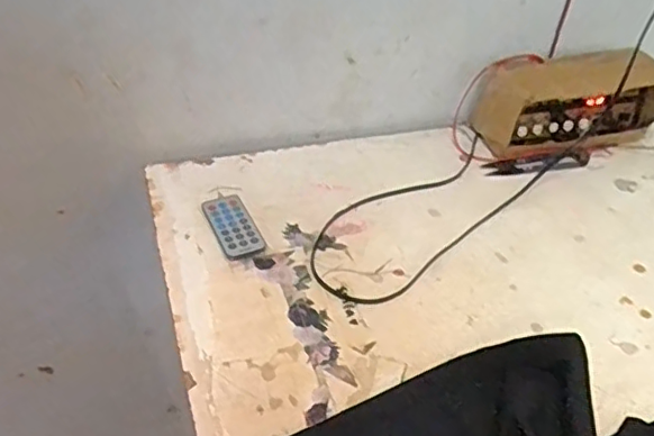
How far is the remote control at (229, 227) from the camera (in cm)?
62.7
